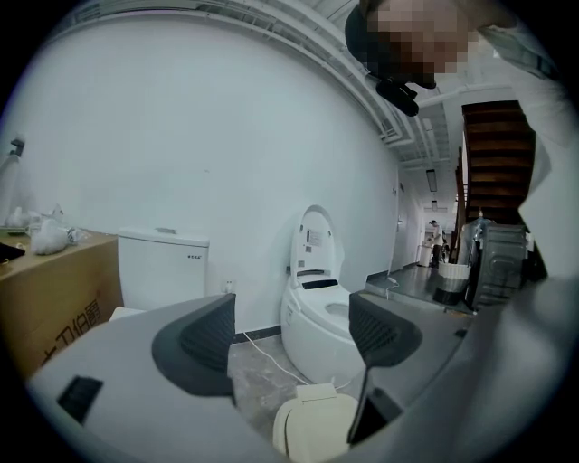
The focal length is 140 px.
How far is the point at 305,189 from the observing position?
950 millimetres

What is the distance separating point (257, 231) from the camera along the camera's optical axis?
0.773 m

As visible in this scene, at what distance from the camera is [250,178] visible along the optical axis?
731mm

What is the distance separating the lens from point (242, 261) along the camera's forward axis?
0.731m

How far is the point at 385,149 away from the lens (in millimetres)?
1873

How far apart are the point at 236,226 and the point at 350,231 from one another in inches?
41.58

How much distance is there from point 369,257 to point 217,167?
1811mm

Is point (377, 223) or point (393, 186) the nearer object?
point (377, 223)

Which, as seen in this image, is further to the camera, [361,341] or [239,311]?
[239,311]

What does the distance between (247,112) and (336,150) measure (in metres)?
0.824

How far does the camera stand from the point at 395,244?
2208 millimetres

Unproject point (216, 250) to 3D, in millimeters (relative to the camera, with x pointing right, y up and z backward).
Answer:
(-387, -108, -655)

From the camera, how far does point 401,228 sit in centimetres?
236.9

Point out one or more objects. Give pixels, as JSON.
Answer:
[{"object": "bin", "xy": [317, 425]}]

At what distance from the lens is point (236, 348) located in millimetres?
666

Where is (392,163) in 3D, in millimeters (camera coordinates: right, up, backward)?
(1856, 1237, -2036)

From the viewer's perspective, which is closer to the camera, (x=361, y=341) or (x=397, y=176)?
(x=361, y=341)

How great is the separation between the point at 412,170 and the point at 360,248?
2.771 meters
